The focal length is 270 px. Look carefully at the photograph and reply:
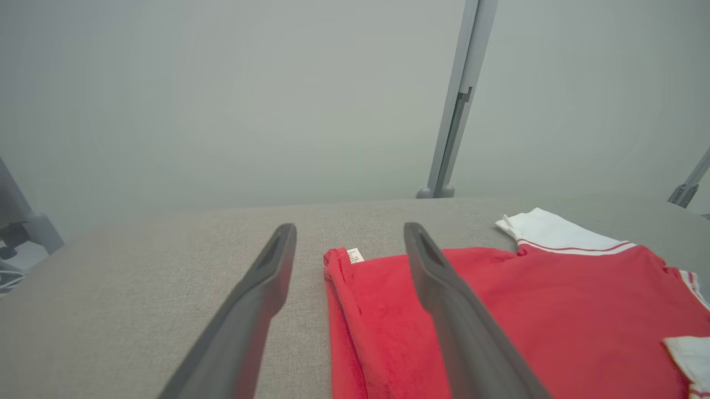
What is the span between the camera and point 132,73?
0.492 m

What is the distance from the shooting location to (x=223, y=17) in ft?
1.581

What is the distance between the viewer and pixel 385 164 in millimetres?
701

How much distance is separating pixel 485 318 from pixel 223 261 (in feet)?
0.998

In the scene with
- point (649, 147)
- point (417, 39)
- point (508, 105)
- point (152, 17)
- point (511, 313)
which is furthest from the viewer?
point (649, 147)

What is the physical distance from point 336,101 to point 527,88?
0.484 metres

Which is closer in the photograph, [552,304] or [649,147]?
[552,304]

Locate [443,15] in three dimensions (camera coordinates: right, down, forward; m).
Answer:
(0.186, -0.372, 0.557)

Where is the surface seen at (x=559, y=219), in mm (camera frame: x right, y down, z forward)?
(309, 40, 401)

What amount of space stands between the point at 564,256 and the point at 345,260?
0.265 m

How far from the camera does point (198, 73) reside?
51.7 centimetres

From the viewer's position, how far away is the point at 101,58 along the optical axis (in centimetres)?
46.8

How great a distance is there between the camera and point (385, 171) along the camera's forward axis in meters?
0.710

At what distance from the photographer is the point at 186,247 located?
0.326 metres

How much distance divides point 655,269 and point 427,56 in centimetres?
52.6

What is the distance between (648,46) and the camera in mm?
646

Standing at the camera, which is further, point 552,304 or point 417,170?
point 417,170

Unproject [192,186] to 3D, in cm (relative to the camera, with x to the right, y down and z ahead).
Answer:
(-37.7, -1.5, 62.5)

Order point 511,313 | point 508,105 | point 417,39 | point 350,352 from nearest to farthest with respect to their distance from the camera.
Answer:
point 350,352, point 511,313, point 417,39, point 508,105

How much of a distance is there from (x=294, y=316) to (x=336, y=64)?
0.497m

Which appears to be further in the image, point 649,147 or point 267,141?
point 649,147

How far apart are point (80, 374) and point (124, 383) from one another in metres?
0.041

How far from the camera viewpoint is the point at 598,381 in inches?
7.84
